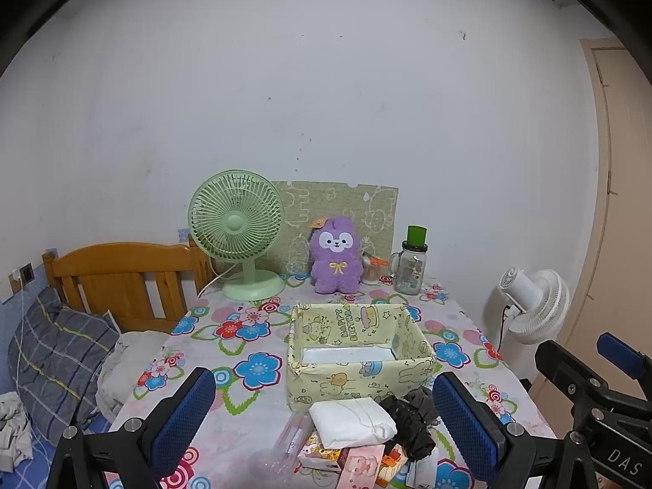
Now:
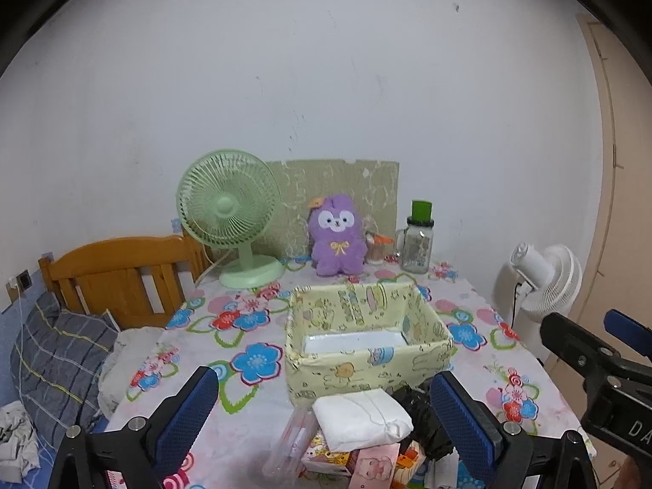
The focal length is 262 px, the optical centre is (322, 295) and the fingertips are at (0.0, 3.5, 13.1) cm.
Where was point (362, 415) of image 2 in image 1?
[352, 418]
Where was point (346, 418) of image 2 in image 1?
[339, 420]
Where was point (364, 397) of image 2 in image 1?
[355, 403]
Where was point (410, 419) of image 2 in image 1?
[394, 424]
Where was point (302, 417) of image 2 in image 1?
[300, 420]
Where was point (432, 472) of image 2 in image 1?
[414, 472]
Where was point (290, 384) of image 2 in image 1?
[290, 390]
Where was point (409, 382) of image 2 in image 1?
[395, 392]
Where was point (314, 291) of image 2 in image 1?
[314, 308]
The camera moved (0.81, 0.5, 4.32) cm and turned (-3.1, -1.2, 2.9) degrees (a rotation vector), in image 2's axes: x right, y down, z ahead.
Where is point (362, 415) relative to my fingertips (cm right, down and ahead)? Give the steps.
In image 1: (352, 418)
Lens distortion: too large to triangulate
Estimated depth ≈ 23.6 cm
Right of the camera ≈ 3.8 cm
Down from the camera ≈ 11.9 cm
Offset = (right, down, depth) - fingertips = (3.8, 11.9, 23.6) - (0.0, 3.5, 13.1) = (3.8, 8.4, 10.5) cm
Between the fingers? no
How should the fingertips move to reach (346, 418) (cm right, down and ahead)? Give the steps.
In image 1: (339, 420)
Lens distortion: too large to triangulate
Estimated depth ≈ 23.5 cm
Right of the camera ≈ 2.3 cm
Down from the camera ≈ 12.1 cm
Offset = (right, down, depth) - fingertips = (2.3, 12.1, 23.5) - (0.0, 3.5, 13.1) = (2.3, 8.6, 10.4) cm
Between the fingers? no
